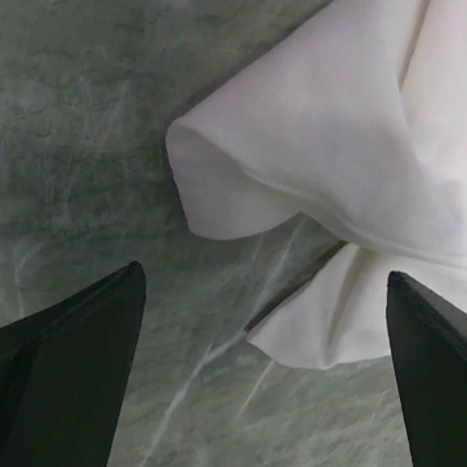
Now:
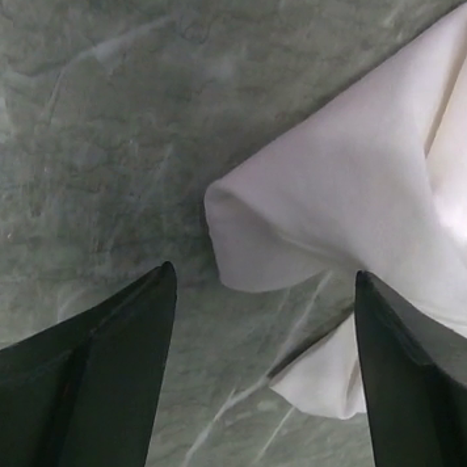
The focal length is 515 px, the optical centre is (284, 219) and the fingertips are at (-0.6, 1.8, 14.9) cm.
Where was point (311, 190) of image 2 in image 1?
[279, 125]
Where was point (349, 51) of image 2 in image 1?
out of view
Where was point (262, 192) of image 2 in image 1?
[229, 130]
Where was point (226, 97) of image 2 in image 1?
[183, 28]
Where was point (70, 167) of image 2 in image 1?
[15, 108]
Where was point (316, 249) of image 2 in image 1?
[290, 190]
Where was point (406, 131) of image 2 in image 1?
[378, 62]
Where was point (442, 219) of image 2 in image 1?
[419, 155]
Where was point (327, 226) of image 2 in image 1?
[300, 165]
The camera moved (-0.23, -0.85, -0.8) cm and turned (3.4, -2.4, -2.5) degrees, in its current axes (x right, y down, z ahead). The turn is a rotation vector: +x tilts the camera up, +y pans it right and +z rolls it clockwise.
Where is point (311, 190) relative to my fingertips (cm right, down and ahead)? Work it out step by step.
Match in image 1: (279, 125)
Lens distortion: small
With the camera's turn undone = (279, 125) rotated by (-3.4, 2.4, 2.5) degrees = (304, 157)
Disparity in y = 157 - 190 = -33 px
Pixels from centre = 157 - 219 = -62 px
Depth = (focal length * move down - pixels from centre * move ahead) / disparity = (515 * (-0.85) - (-62) * (-0.8)) / (-33) = (-437.75 - 49.6) / (-33) = -487.35 / (-33) = 14.8 cm
Right of the camera = (x - centre x) * depth / focal length = (311 - 284) * 14.8 / 515 = 0.8 cm
Down from the camera = (y - centre y) * depth / focal length = (190 - 219) * 14.8 / 515 = -0.8 cm
From the fingertips = (right, down, depth) - fingertips = (0.8, -0.8, 14.8) - (-0.6, 1.8, 14.9) = (1.4, -2.6, -0.1) cm
Between the fingers? no
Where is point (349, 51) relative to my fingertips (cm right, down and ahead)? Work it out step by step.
Match in image 1: out of view, so can't triangulate
Depth ≈ 15.4 cm
Right of the camera = (x - centre x) * depth / focal length = (349 - 284) * 15.4 / 515 = 1.9 cm
Down from the camera = (y - centre y) * depth / focal length = (51 - 219) * 15.4 / 515 = -5.0 cm
From the fingertips = (right, down, depth) - fingertips = (1.9, -5.0, 15.4) - (-0.6, 1.8, 14.9) = (2.5, -6.8, 0.5) cm
Between the fingers? no
